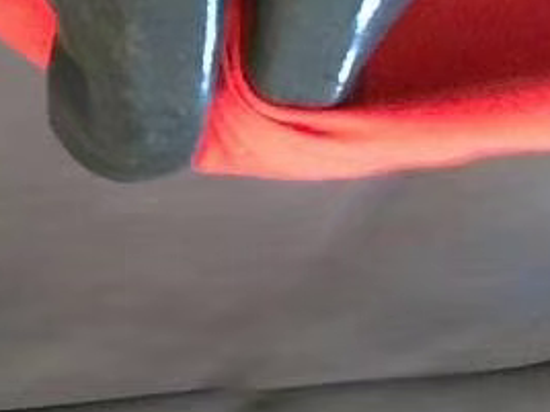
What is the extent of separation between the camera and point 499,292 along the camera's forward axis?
759 millimetres

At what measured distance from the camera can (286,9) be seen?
0.067 m

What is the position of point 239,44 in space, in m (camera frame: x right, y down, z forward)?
(-0.003, -0.015, 0.077)

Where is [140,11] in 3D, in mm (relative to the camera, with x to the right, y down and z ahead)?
(-10, -15, 62)

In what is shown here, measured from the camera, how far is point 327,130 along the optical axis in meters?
0.083

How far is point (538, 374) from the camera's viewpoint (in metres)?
0.952

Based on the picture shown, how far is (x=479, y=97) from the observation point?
0.083 meters

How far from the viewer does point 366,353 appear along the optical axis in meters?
0.781

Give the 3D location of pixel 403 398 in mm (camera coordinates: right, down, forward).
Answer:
(134, 204, 873)

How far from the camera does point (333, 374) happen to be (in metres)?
0.797

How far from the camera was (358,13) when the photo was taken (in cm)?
6.6

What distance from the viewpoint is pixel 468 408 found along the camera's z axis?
2.965ft
